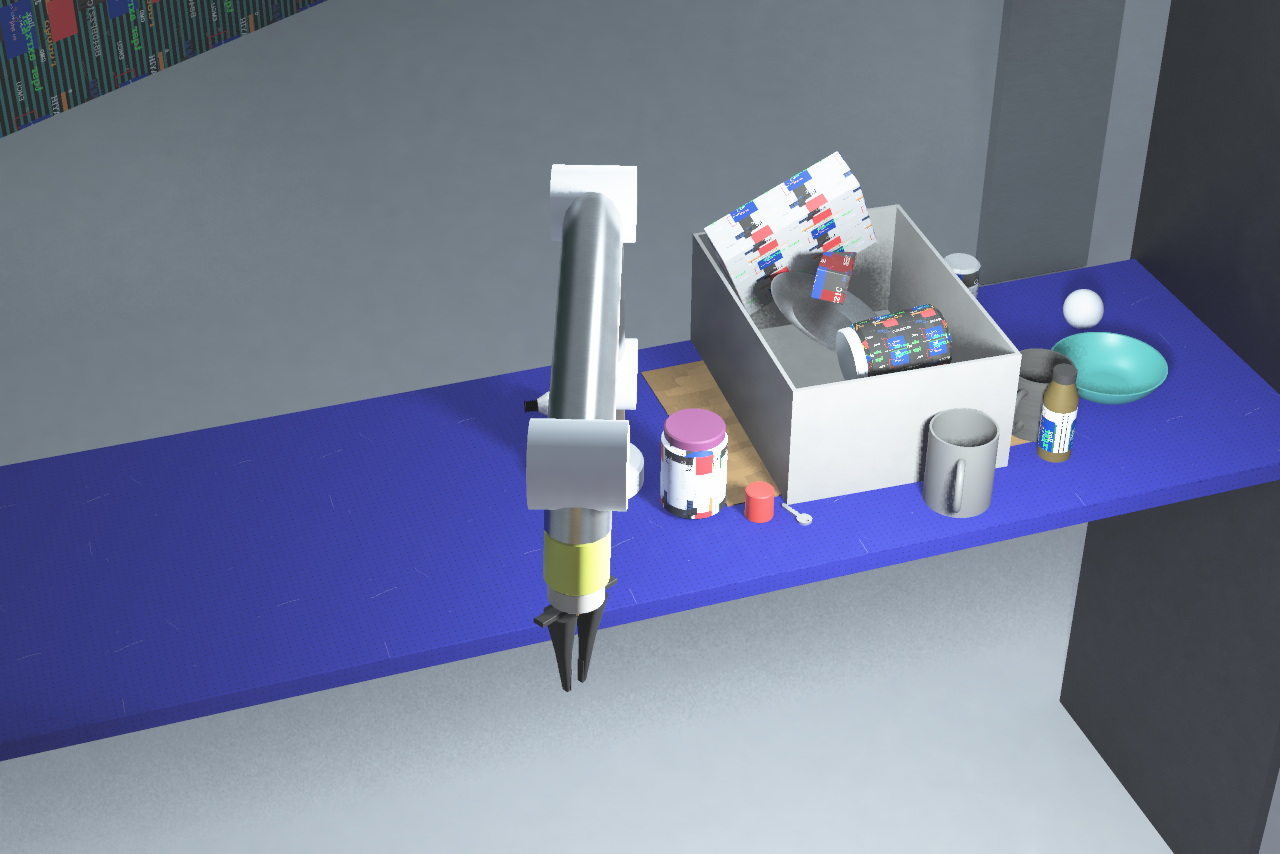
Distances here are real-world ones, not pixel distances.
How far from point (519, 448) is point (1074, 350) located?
2.555 feet

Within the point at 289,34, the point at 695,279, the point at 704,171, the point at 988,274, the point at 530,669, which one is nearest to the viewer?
the point at 695,279

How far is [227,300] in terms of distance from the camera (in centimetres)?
472.4

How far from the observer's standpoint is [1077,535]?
4029mm

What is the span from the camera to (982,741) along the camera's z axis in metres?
3.56

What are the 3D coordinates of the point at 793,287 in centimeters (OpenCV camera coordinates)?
(20.2, -18.4, 276.1)

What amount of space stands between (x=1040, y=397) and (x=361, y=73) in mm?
3394

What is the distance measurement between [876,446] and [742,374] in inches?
8.46

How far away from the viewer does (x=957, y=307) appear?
2.75 m

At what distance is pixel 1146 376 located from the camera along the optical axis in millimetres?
2834

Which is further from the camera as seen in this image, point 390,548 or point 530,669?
point 530,669

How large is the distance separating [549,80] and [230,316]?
1.39m

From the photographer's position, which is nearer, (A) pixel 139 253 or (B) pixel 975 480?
(B) pixel 975 480

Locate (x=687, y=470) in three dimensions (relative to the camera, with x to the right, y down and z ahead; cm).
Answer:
(5.8, 5.3, 253.9)

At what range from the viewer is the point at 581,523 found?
2004 millimetres

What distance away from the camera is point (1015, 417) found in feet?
8.94

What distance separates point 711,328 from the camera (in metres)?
2.82
